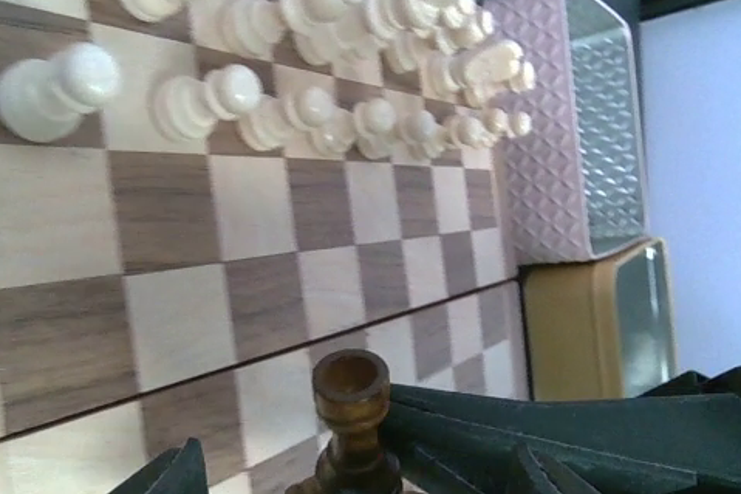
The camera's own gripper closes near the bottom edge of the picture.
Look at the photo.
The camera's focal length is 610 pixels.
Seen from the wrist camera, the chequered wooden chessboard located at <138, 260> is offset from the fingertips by 53mm to the left.
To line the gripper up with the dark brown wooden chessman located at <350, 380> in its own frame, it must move 8mm up.
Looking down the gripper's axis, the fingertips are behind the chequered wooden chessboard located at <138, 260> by 60mm.
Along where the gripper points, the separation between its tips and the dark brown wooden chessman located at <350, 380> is 16mm.
